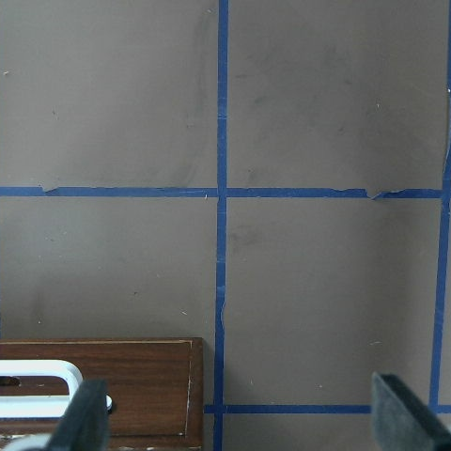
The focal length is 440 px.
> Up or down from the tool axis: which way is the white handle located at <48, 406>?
Down.
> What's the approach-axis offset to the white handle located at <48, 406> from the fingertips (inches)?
5.5 inches.
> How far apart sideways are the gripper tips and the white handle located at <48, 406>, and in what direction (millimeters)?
123 millimeters left.
